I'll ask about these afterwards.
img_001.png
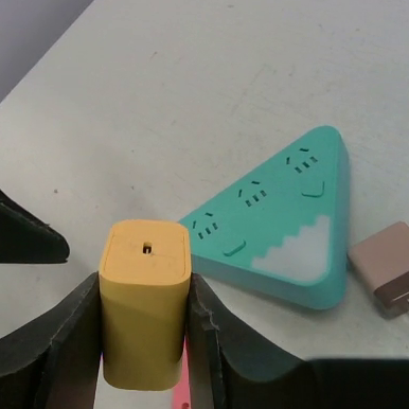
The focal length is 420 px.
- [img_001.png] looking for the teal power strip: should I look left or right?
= right
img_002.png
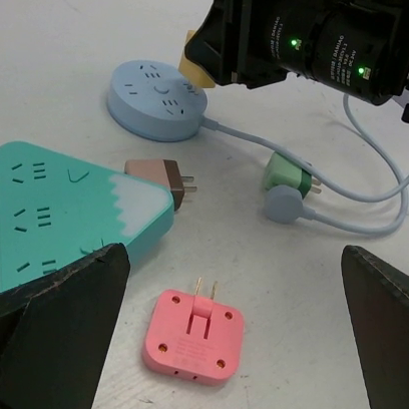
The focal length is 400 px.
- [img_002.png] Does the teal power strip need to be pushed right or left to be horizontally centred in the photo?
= right
